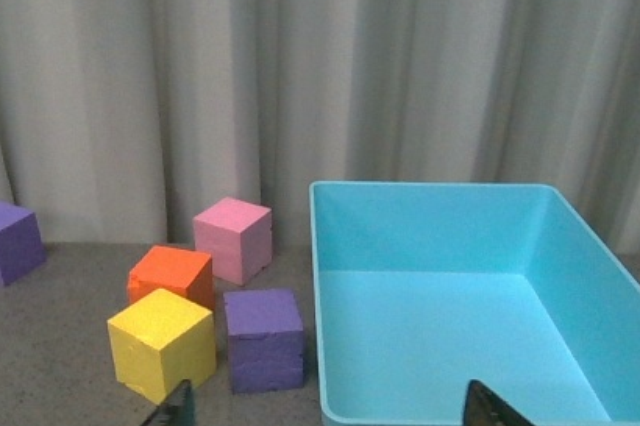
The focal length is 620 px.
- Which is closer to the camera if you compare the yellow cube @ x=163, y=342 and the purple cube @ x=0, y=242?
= yellow cube
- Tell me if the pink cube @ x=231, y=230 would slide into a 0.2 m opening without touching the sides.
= Yes
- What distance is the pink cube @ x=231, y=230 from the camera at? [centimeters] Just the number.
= 62.8
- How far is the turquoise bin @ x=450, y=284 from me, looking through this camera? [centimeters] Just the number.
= 63.9
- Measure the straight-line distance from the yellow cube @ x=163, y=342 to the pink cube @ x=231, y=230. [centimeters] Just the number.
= 19.4
